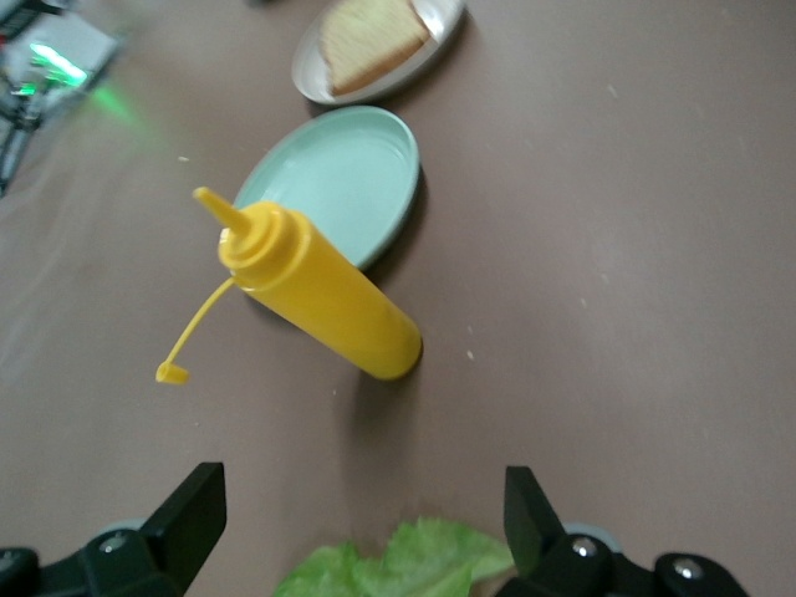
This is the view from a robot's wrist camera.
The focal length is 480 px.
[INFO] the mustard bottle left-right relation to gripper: Left
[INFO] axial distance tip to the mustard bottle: 2.6 inches
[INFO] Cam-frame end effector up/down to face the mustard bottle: Up
